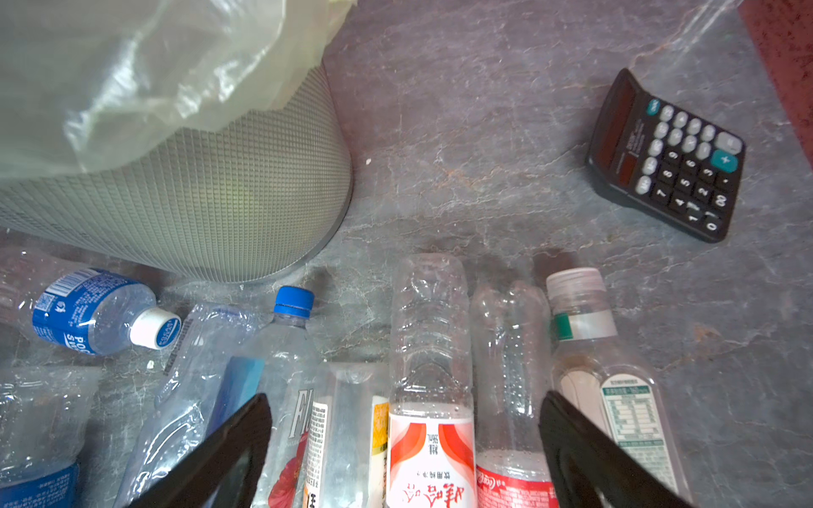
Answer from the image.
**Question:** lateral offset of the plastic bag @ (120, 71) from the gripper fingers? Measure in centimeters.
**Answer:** Around 7.4 cm to the left.

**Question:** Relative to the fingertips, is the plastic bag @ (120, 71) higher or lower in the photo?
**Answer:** In the photo, the plastic bag @ (120, 71) appears higher than the fingertips.

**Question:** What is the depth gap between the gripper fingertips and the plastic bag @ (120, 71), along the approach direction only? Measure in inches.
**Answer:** Still 0.9 in.

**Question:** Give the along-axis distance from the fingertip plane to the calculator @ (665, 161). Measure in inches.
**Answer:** Looks like 8.6 in.

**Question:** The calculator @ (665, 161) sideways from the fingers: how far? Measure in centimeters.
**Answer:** About 24.9 cm to the right, I think.

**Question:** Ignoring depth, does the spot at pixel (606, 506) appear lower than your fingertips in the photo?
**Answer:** Yes.

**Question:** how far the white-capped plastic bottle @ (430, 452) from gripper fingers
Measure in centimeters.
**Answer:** I'd put it at 11.0 cm.

